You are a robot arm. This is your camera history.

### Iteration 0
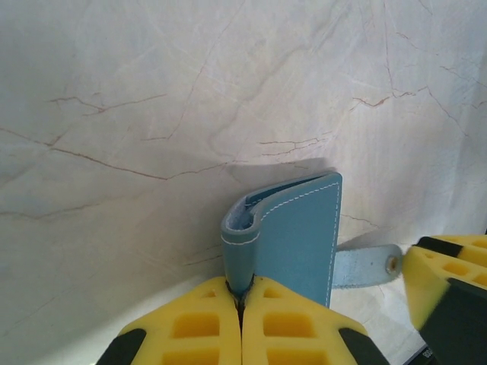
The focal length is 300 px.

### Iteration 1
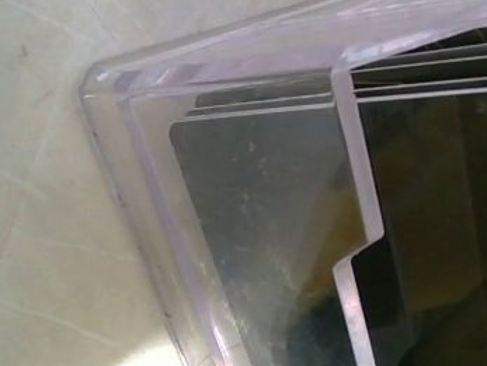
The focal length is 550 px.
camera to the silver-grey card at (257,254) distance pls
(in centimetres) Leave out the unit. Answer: 9.0
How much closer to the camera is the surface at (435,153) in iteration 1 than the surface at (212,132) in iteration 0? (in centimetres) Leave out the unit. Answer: 2.6
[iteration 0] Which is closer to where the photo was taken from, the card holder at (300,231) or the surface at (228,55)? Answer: surface at (228,55)
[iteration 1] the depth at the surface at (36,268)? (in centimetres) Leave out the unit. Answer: 9.4
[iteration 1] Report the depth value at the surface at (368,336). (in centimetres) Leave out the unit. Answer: 8.3
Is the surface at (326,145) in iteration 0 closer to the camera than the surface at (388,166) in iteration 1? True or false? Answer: false
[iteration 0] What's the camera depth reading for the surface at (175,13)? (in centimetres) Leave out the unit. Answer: 7.7
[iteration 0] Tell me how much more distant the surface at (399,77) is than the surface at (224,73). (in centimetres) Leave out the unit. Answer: 5.7
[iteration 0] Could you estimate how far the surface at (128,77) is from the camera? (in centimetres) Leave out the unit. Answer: 7.4
